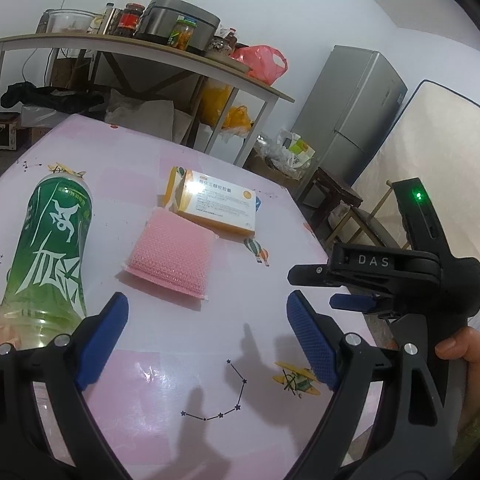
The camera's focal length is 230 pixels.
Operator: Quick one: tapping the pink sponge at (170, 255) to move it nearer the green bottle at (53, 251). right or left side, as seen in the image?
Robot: Right
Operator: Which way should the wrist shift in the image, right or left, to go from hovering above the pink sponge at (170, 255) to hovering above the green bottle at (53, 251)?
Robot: Left
